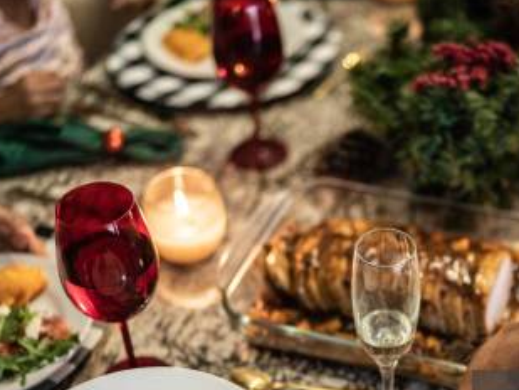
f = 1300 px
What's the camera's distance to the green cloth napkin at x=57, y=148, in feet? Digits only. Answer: 5.0
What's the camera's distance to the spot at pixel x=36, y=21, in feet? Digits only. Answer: 5.8
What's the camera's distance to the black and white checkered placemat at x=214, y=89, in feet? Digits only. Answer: 5.3
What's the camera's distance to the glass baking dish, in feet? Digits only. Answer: 4.7
